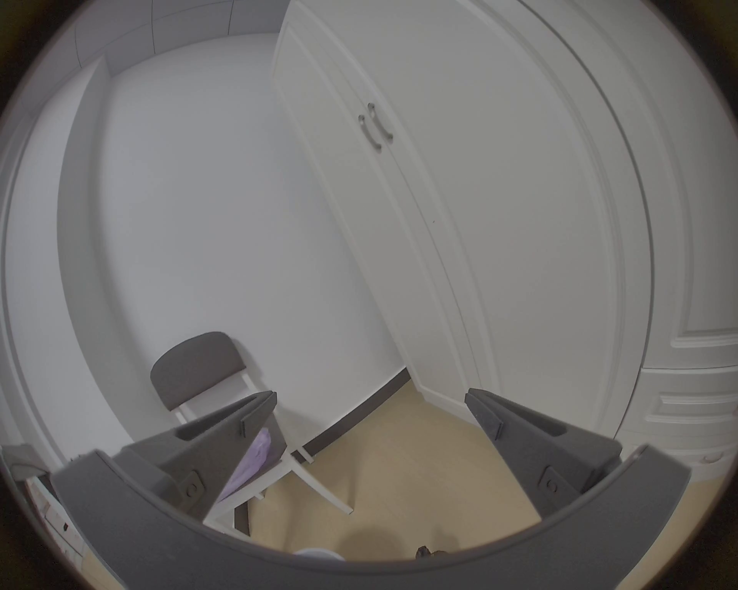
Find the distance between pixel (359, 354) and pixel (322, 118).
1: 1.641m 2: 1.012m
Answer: 2
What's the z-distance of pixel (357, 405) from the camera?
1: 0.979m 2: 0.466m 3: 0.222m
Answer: 1
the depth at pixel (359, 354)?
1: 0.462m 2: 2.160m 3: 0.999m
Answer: 3
